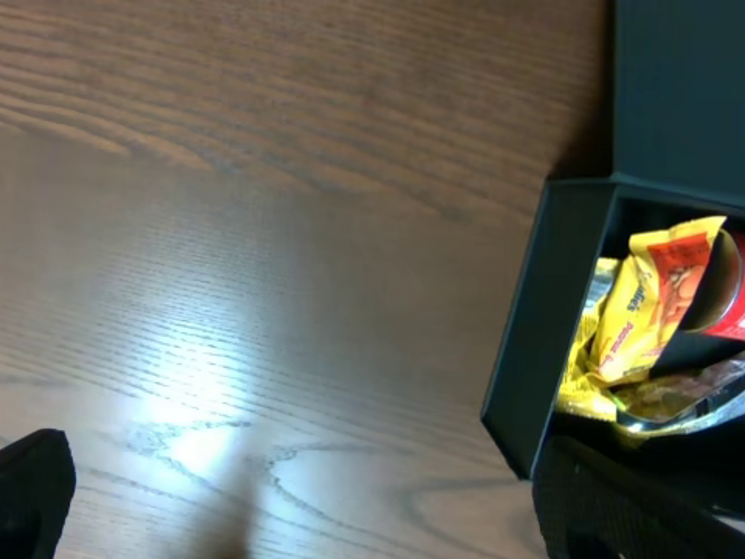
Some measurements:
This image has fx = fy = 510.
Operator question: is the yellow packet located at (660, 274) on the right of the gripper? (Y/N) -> Y.
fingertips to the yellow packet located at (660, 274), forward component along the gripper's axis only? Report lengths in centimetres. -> 20.6 cm.
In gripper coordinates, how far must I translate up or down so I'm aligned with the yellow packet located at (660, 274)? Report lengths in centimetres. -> 5.9 cm down.
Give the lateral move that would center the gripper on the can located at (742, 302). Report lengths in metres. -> 0.253 m right.
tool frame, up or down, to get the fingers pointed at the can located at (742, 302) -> Down.
